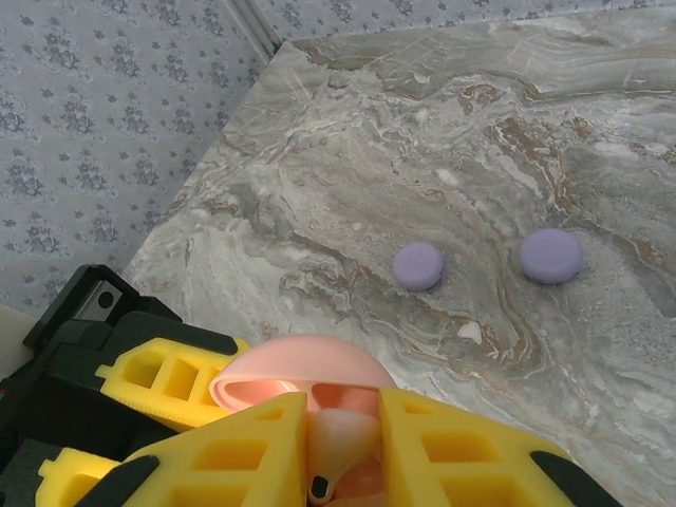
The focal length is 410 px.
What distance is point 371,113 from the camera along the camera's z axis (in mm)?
560

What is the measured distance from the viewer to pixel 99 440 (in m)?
0.14

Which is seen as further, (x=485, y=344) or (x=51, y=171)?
(x=51, y=171)

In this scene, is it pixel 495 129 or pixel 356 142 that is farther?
pixel 356 142

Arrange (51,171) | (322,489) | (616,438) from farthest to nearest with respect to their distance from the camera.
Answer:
(51,171), (616,438), (322,489)

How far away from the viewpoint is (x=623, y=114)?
0.40 metres

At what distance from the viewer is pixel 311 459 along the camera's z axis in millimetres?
84

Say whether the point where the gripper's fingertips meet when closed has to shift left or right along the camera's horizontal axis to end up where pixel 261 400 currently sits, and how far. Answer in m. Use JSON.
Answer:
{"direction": "left", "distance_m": 0.019}

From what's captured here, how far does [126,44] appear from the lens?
0.62 metres

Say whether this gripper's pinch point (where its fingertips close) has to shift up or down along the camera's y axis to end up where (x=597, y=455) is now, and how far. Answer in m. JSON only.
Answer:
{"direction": "down", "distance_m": 0.104}

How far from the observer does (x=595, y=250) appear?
346 mm

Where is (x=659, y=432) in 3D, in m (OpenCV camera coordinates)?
(0.213, 0.120, 0.272)

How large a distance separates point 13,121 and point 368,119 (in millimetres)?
468

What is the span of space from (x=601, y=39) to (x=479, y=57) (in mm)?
133

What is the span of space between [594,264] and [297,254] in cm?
30.4

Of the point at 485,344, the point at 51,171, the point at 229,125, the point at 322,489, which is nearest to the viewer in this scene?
the point at 322,489

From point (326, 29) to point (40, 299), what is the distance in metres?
0.63

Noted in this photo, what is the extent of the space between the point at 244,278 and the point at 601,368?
38.0 centimetres

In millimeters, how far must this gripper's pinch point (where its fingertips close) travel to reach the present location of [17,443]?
100

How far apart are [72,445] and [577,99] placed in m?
0.50

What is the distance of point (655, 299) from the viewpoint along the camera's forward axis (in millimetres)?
310

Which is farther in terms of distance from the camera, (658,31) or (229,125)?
(229,125)

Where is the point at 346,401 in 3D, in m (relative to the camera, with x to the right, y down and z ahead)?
(0.002, 0.033, 0.091)

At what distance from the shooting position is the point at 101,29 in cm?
59.0

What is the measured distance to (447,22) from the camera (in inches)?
23.31

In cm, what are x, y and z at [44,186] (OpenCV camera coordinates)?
(-41.9, -9.4, 57.9)

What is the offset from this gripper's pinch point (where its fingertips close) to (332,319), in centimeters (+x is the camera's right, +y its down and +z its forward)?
(-0.9, 3.3, 33.4)
